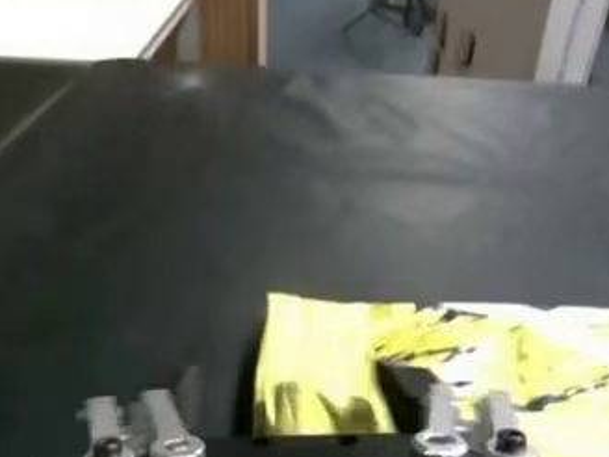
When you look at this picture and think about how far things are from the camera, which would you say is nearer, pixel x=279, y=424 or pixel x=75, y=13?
pixel x=279, y=424
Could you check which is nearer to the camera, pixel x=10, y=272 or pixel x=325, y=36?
pixel x=10, y=272
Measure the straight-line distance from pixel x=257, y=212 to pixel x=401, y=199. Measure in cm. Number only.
9.9
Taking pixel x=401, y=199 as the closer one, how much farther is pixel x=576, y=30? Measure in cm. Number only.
76.2
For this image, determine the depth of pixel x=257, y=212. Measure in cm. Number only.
39.6
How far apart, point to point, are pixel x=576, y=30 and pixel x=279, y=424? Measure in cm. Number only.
115.9
